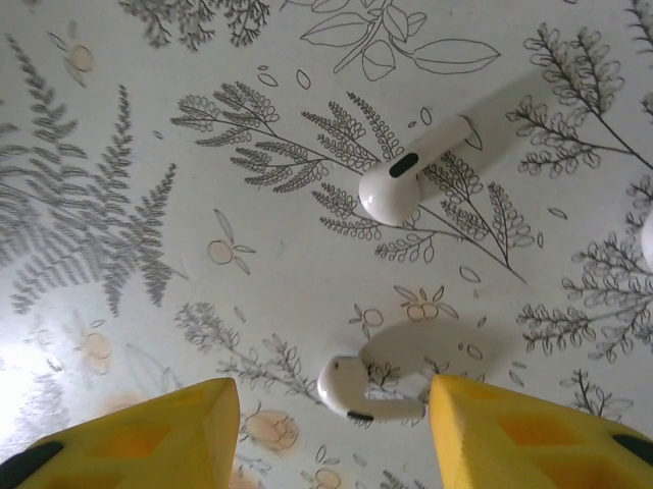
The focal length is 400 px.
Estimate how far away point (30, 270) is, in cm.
14.8
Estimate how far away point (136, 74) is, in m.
0.120
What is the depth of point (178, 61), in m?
0.116
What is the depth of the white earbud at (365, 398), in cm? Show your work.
Real size ≈ 2.7 cm
Edge pixels: (323, 369), (396, 420)
Apparent size = √((396 − 323)² + (420 − 369)²) = 89 px
Distance from the camera = focal length × real size ÷ apparent size = 400 × 2.7 ÷ 89 = 12.1 cm
